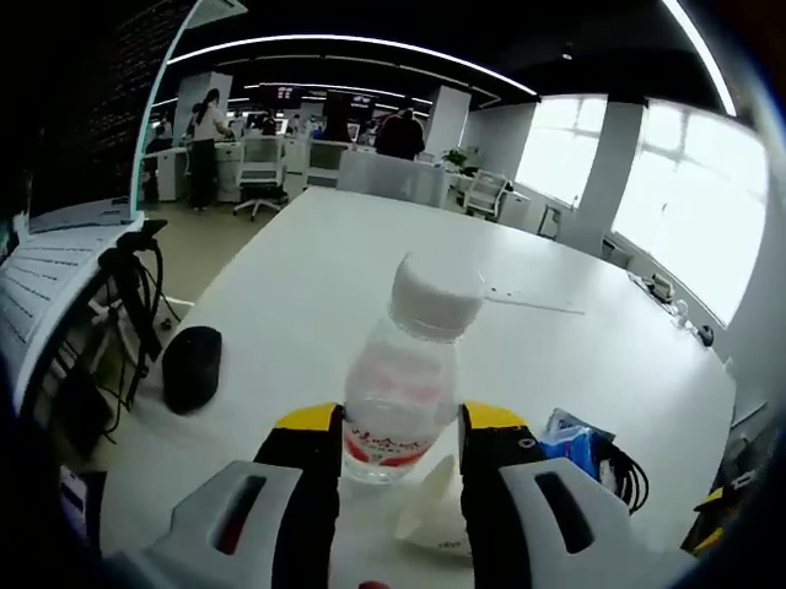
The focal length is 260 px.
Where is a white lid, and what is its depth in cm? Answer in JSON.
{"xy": [437, 288], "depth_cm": 7.4}
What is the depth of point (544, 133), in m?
3.260
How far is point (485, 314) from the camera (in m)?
0.398
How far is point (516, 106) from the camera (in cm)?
390.6
